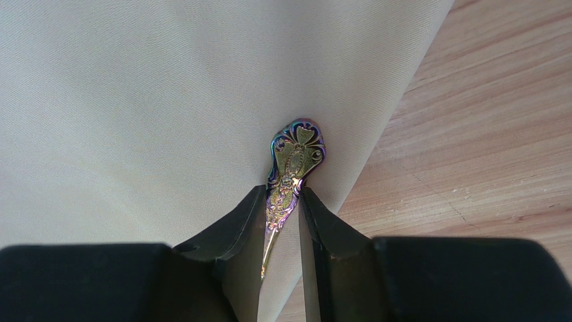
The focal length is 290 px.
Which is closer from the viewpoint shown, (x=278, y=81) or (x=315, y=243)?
(x=315, y=243)

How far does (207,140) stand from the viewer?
146mm

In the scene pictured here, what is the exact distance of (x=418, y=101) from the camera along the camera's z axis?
5.02 inches

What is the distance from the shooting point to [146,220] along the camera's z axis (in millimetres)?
177

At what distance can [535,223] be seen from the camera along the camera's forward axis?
155 millimetres

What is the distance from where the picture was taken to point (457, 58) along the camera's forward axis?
118 millimetres

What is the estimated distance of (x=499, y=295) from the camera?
30mm

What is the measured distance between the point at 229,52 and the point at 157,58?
33mm

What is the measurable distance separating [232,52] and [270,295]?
16.4cm

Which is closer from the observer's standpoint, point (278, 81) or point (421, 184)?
point (278, 81)

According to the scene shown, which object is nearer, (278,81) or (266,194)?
(278,81)

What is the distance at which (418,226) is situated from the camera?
0.163 metres

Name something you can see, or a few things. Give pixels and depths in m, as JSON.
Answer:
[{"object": "napkin", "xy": [168, 87], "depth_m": 0.133}]

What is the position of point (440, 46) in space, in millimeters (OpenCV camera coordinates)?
(64, -46, 116)

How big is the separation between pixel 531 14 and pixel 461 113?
0.042m

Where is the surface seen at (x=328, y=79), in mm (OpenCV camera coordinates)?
(20, -35, 126)

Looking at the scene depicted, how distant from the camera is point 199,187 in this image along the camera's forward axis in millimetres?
160

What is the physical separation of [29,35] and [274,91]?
111 mm
